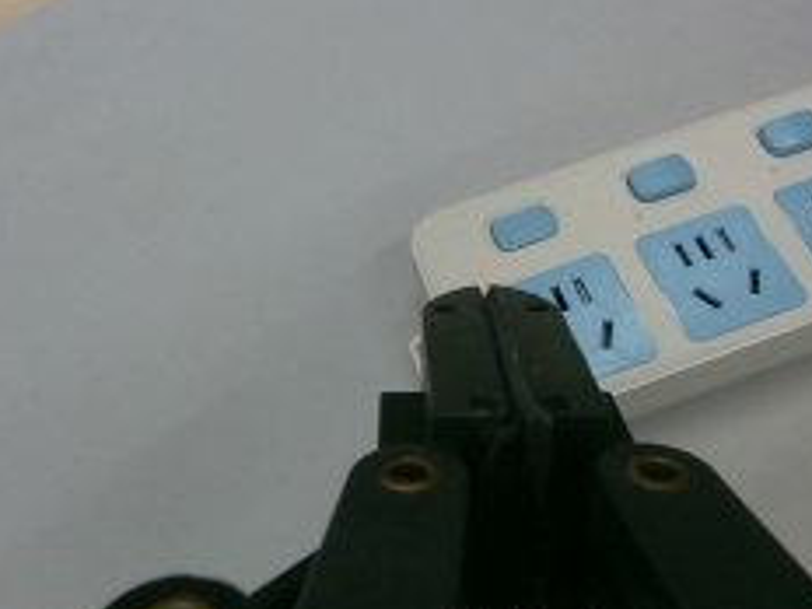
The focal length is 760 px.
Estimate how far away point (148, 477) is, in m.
0.223
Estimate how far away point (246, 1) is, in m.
0.322
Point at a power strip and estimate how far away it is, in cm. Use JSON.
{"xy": [764, 232], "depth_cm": 20.6}
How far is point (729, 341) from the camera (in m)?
0.193
